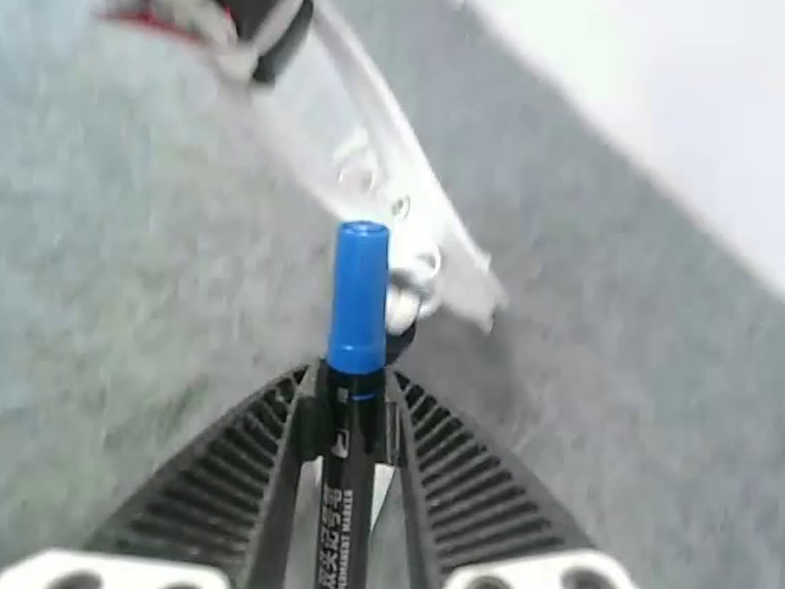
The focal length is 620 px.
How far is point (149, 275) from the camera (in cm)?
33.2
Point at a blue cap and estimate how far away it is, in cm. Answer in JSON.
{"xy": [356, 346], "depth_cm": 12.2}
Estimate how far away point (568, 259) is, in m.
0.411
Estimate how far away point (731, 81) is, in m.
0.414
